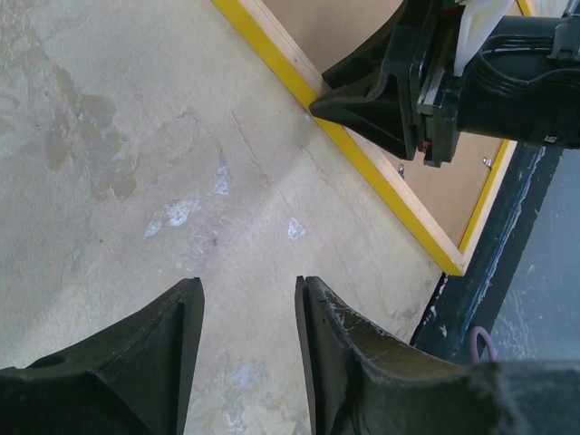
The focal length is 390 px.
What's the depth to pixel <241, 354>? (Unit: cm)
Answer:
26.5 cm.
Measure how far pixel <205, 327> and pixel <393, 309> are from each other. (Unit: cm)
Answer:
18.7 cm.
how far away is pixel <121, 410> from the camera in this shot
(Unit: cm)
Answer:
6.6 cm.
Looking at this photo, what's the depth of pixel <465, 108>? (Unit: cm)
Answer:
19.0 cm.
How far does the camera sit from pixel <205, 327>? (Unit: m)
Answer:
0.248 m.
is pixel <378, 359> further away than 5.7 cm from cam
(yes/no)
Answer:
Yes.
